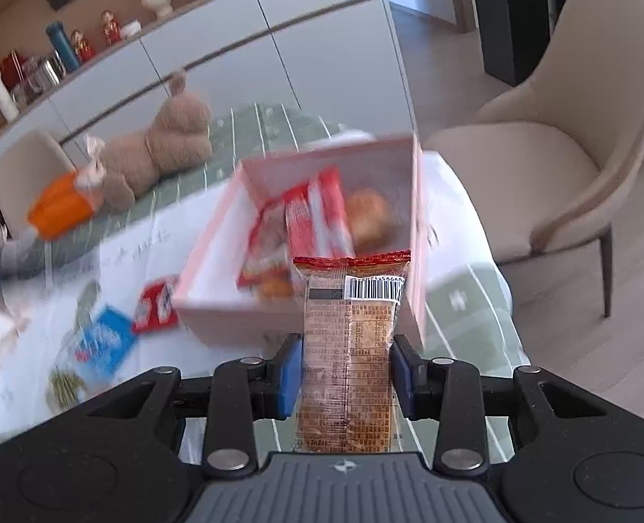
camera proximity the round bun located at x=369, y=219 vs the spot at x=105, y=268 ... round bun located at x=369, y=219
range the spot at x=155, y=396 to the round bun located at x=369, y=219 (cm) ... 30.0
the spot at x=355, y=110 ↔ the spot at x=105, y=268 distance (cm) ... 121.0
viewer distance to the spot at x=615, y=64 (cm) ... 57.8
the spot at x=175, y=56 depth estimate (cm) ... 117.9
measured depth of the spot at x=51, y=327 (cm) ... 46.9
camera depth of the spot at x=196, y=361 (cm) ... 35.5
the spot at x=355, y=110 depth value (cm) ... 146.5
